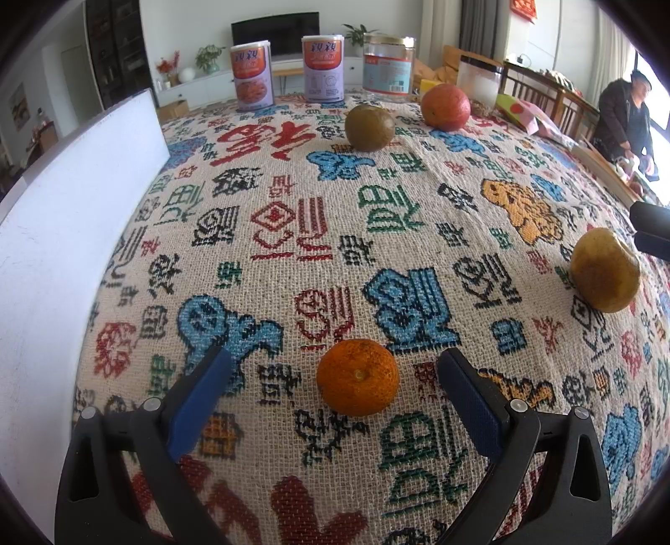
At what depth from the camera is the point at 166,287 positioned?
5.40 inches

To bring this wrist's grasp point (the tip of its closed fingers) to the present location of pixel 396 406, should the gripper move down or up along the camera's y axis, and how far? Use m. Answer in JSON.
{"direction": "down", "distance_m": 0.021}

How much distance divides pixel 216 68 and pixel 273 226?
2.861 metres

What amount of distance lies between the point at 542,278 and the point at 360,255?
13.2 cm

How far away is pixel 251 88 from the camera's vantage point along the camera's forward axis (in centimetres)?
30.8

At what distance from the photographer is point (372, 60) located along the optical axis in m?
0.303

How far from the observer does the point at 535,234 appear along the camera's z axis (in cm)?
16.2

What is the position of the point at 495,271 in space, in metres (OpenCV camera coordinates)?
(0.104, -0.004, 0.140)

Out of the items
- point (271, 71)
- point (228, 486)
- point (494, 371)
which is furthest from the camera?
point (271, 71)

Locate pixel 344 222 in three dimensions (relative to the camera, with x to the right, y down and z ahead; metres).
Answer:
(0.009, -0.036, 0.167)

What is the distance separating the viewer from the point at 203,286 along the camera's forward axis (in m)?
0.138

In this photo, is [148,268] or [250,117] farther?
[250,117]

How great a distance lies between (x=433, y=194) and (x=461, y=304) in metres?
0.100

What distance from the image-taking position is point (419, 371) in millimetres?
108

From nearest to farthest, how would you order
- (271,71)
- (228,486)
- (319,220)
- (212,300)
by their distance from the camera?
(228,486), (212,300), (319,220), (271,71)

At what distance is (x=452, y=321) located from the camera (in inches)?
4.80

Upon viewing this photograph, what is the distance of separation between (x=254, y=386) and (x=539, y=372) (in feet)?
0.481

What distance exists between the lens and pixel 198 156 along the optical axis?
0.799 ft

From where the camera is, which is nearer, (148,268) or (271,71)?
(148,268)

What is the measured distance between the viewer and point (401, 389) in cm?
10.4

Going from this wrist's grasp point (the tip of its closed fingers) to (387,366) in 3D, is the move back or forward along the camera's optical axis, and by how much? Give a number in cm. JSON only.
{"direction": "back", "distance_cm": 4.2}

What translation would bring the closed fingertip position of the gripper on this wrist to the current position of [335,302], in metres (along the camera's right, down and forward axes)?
(0.002, -0.022, 0.001)

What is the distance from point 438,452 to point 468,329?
2.52 inches

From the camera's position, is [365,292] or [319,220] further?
[319,220]

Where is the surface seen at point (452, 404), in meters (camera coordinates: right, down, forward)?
(0.050, 0.052, 0.088)

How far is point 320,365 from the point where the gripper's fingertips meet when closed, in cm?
3.7

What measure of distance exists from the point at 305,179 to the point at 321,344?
14.0 centimetres
